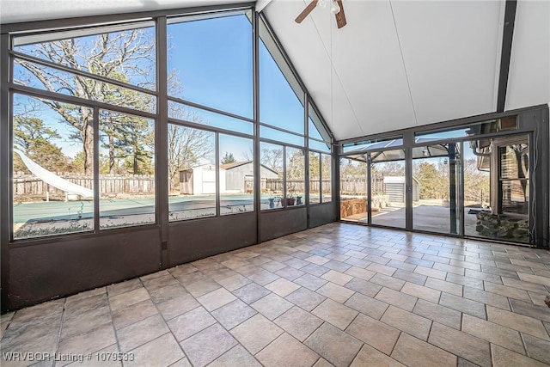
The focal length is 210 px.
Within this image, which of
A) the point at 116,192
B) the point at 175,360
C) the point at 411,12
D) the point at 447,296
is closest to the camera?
the point at 175,360

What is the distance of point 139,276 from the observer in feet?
9.62

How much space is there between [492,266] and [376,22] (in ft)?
14.5

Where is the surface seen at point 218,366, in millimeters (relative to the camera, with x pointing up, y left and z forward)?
(-1288, 396, 1479)

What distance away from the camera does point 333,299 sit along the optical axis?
7.60 ft

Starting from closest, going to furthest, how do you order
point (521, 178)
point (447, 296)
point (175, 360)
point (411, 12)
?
point (175, 360), point (447, 296), point (411, 12), point (521, 178)

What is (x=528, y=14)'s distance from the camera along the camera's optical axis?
2.88m

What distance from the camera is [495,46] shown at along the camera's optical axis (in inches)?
135

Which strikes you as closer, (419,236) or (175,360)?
(175,360)

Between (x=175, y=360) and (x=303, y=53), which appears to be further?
(x=303, y=53)

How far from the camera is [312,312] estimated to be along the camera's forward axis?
2.09m

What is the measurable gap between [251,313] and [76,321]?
1.65 m

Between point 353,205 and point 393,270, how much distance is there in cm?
389

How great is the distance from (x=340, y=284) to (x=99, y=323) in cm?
258

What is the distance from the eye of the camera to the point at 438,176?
5.12m

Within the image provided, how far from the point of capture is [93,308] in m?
2.21

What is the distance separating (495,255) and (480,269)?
983 mm

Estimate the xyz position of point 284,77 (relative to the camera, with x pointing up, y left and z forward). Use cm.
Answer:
(280, -26, 555)

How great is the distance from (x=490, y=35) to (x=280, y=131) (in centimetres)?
392

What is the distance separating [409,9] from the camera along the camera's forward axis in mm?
3416

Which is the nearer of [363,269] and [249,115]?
[363,269]

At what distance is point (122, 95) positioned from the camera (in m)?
2.95

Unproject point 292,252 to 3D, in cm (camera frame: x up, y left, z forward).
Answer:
(-129, -33, 394)
